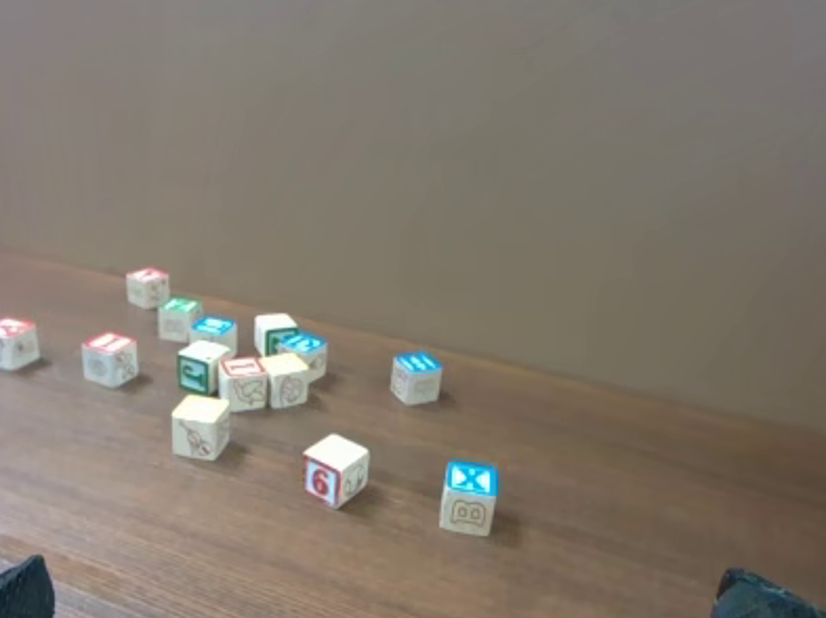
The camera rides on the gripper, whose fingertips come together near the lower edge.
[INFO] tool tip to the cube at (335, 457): 32.2 cm.
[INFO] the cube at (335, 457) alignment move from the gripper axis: 3.0 cm left, then 15.9 cm down.
